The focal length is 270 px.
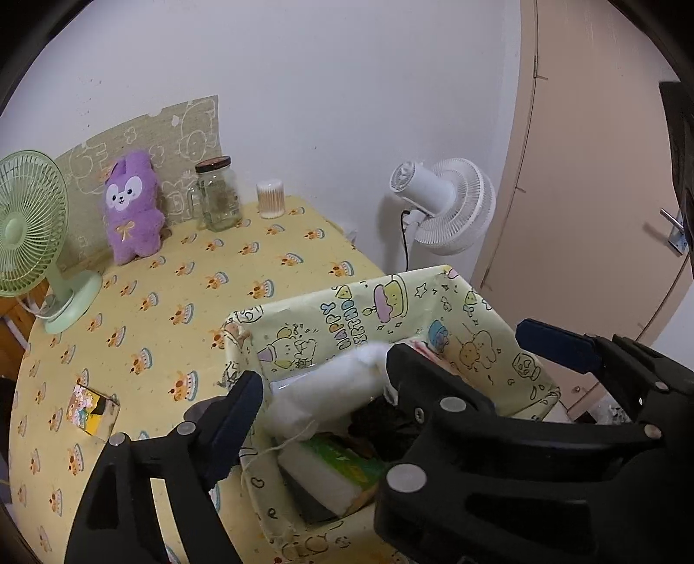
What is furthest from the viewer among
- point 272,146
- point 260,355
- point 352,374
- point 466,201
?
point 466,201

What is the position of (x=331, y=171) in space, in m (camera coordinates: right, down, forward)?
(-0.048, -0.342, 0.635)

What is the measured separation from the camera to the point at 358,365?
0.14 metres

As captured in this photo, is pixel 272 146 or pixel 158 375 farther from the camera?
pixel 272 146

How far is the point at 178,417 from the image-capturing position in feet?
0.68

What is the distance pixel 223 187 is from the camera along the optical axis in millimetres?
429

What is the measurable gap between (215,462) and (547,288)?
119.9cm

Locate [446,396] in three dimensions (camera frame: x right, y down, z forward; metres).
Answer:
(0.029, 0.028, 0.073)

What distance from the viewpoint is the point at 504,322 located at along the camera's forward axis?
0.18m

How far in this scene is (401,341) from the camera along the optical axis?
0.26m

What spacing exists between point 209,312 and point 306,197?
0.45 meters

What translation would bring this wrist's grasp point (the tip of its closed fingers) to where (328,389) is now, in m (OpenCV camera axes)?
(-0.011, 0.011, 0.008)

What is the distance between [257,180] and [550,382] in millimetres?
647

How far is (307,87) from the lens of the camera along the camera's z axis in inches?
18.02

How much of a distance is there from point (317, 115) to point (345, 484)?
2.221ft

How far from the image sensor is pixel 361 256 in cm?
41.6

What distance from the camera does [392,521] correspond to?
0.04 metres

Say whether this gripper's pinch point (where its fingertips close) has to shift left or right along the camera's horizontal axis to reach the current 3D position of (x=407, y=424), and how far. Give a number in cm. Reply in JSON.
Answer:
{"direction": "right", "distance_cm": 4.0}

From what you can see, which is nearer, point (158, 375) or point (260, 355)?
point (260, 355)

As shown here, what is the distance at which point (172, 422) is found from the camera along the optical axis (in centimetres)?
20.1

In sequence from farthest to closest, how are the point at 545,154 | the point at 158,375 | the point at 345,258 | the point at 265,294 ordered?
the point at 545,154 > the point at 345,258 > the point at 265,294 > the point at 158,375

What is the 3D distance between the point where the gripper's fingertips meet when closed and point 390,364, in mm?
31

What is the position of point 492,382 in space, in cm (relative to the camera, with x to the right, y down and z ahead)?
(11.8, 6.6, 19.1)

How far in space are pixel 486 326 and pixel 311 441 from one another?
15.4 cm

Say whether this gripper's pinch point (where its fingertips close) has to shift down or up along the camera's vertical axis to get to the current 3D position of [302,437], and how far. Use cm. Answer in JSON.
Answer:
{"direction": "down", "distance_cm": 4.1}

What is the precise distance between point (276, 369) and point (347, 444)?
0.301ft

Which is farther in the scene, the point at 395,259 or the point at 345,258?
the point at 395,259
